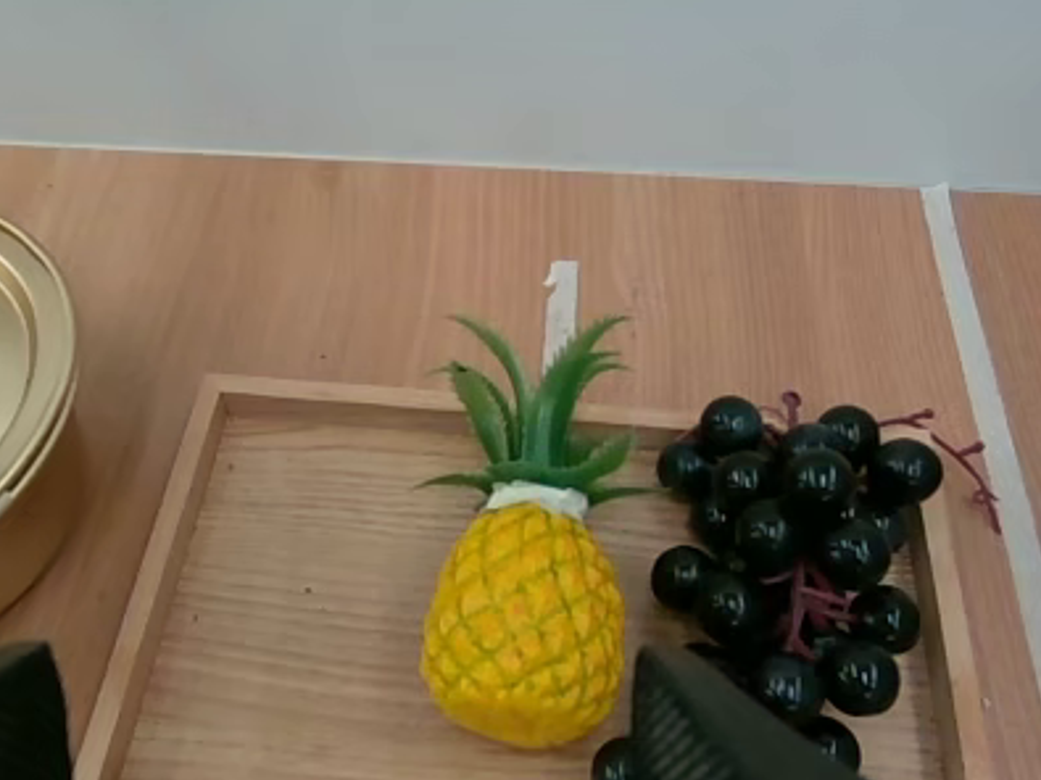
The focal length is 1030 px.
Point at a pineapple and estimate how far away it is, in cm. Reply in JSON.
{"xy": [523, 652], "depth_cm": 26.7}
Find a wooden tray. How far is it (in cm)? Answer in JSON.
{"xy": [264, 720], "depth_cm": 31.5}
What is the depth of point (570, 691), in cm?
26.9
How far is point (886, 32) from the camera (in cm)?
39.7
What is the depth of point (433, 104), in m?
0.448
